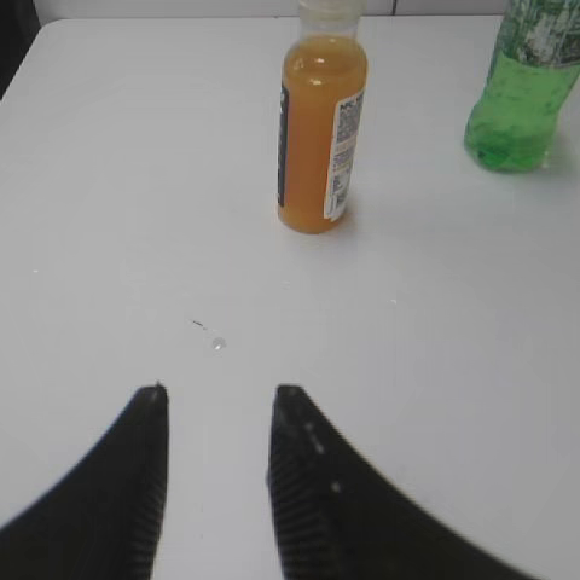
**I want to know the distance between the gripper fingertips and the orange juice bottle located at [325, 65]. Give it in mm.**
276

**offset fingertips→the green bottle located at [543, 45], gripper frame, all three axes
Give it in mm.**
right by 214, up by 75 and forward by 314

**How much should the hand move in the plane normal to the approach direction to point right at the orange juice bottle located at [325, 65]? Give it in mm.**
right by 65 and up by 64

